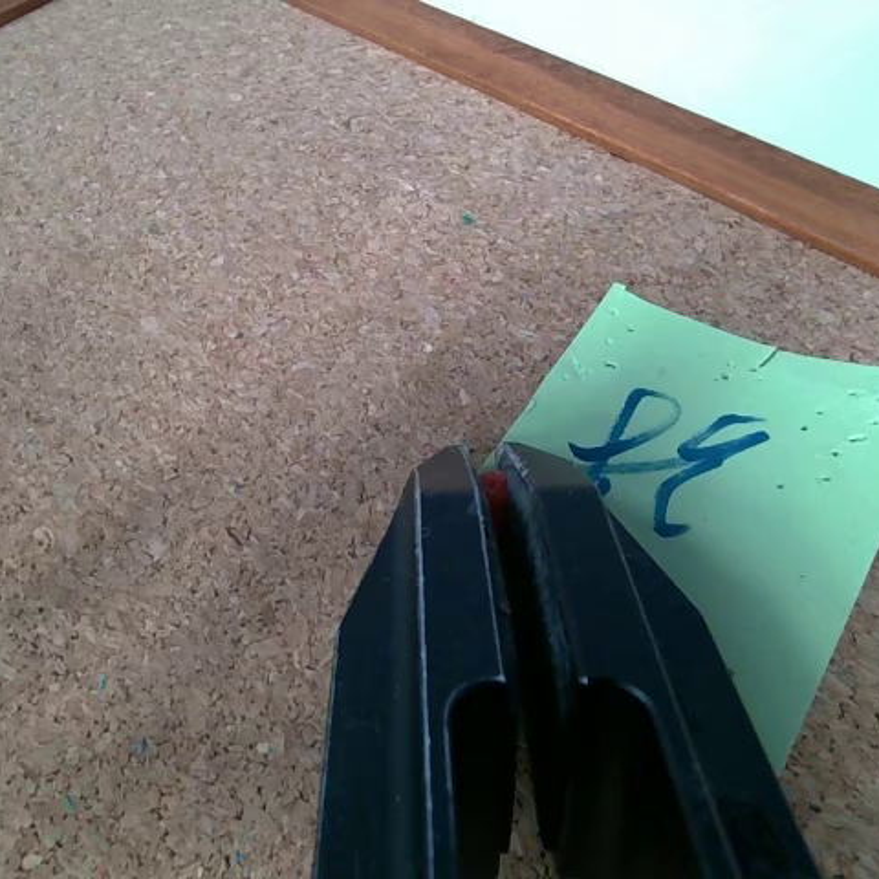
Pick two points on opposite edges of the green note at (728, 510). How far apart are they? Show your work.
Real size ≈ 5.0 cm
Edges: (519, 419), (867, 571)
Size in the image = √((867 - 519)² + (571 - 419)²) = 380 px
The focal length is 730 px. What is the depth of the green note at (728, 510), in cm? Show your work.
Distance from the camera = focal length × real size / size in the image = 730 × 5.0 / 380 = 9.6 cm
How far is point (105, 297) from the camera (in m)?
0.14
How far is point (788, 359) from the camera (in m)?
0.11
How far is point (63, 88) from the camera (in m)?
0.18
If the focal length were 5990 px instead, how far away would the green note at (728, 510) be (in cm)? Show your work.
Distance from the camera = focal length × real size / size in the image = 5990 × 5.0 / 380 = 78.8 cm
